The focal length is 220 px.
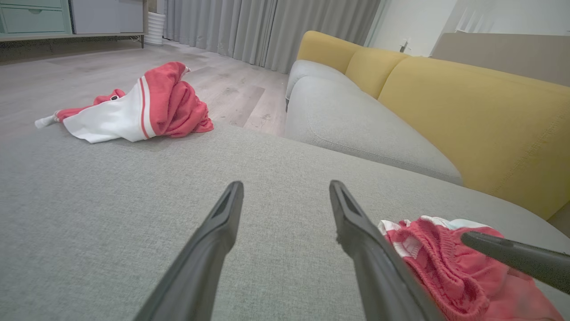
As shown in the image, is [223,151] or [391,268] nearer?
[391,268]

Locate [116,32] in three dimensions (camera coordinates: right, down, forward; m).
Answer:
(-1.598, -1.299, 1.973)

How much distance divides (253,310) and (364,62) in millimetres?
2360

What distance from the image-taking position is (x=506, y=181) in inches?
25.14

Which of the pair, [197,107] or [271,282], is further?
[197,107]

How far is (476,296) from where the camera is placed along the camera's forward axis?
0.172 metres

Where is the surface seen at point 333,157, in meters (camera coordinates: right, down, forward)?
(0.096, -0.024, 0.432)

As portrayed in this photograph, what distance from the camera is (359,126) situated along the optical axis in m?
0.714

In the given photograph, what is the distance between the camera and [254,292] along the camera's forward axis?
176 mm

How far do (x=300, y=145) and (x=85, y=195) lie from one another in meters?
0.343

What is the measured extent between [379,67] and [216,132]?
1.737 meters

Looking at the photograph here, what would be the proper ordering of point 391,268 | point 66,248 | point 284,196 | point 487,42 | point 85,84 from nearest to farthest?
point 391,268 → point 66,248 → point 284,196 → point 487,42 → point 85,84

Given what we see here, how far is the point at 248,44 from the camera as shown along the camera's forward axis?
337.2 cm

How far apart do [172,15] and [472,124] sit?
4048mm

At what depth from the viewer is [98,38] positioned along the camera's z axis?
2250 millimetres

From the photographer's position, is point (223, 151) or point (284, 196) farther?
point (223, 151)

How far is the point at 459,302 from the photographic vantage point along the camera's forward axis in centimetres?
18.2

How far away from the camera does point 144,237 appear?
189 millimetres

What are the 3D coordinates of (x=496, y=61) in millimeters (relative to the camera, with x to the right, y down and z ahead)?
(1093, -561, 1063)

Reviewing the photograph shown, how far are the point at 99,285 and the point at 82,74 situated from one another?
1893mm

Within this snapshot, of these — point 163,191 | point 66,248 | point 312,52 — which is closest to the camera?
point 66,248

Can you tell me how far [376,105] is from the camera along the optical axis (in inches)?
43.85

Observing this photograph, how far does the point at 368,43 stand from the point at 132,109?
361.6cm
